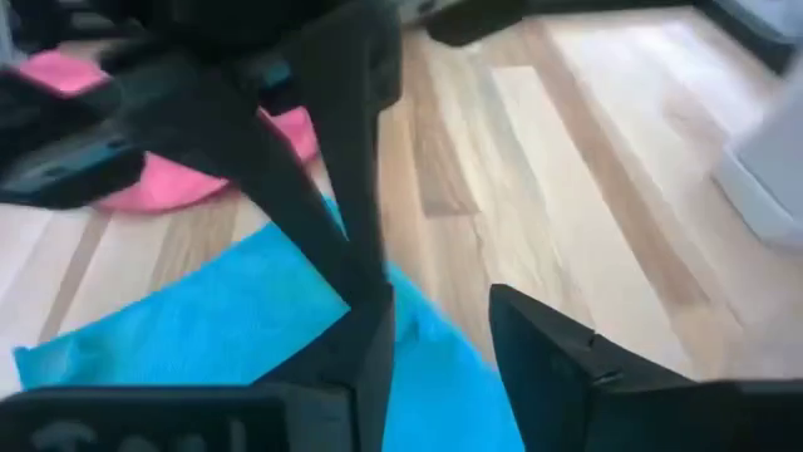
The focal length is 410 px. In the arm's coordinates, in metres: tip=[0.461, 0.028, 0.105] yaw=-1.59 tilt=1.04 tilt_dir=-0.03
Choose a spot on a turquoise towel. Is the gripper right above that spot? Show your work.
Turquoise towel: pixel (218, 327)
Spot straight below the gripper: (422, 417)
Offset right in the picture ≈ -0.116 m
Offset up in the picture ≈ 0.048 m
Picture right, in the arm's axes = (cos(yaw), sin(yaw)) = (cos(-1.59), sin(-1.59)) = (-0.019, -1.000)
Picture up, in the arm's axes = (-sin(yaw), cos(yaw)) = (1.000, -0.019)
Move = offset right × picture right + offset up × picture up = -0.116 × (-0.019, -1.000) + 0.048 × (1.000, -0.019) = (0.050, 0.115) m
New position = tip + move = (0.461, 0.028) + (0.050, 0.115) = (0.511, 0.143) m
Length of the move = √(0.050² + 0.115²) = 0.125 m
Lined up (within 0.02 m)? 0.125 ≥ 0.02, so no
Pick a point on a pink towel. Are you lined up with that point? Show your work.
Pink towel: pixel (171, 187)
Spot straight below the gripper: (422, 417)
Offset right in the picture ≈ -0.180 m
Offset up in the picture ≈ 0.156 m
Picture right, in the arm's axes = (cos(yaw), sin(yaw)) = (cos(-1.59), sin(-1.59)) = (-0.019, -1.000)
Picture up, in the arm's axes = (-sin(yaw), cos(yaw)) = (1.000, -0.019)
Move = offset right × picture right + offset up × picture up = -0.180 × (-0.019, -1.000) + 0.156 × (1.000, -0.019) = (0.159, 0.177) m
New position = tip + move = (0.461, 0.028) + (0.159, 0.177) = (0.620, 0.205) m
Length of the move = √(0.159² + 0.177²) = 0.238 m
Lined up (within 0.02 m)? 0.238 ≥ 0.02, so no
